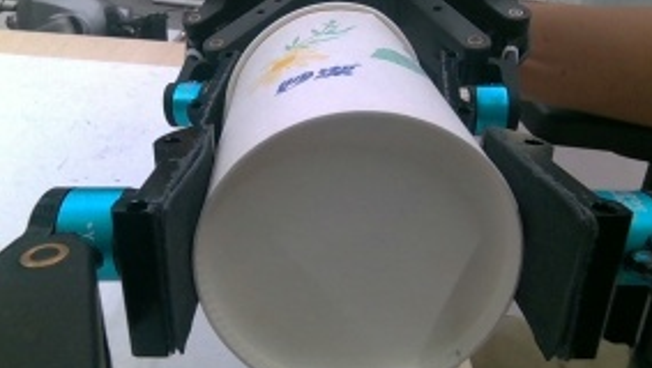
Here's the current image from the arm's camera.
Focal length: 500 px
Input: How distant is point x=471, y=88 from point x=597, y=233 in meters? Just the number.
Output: 0.088
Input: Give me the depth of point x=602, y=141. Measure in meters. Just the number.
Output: 0.359
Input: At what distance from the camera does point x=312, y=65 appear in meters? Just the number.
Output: 0.096
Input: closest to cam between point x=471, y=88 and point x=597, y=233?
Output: point x=597, y=233
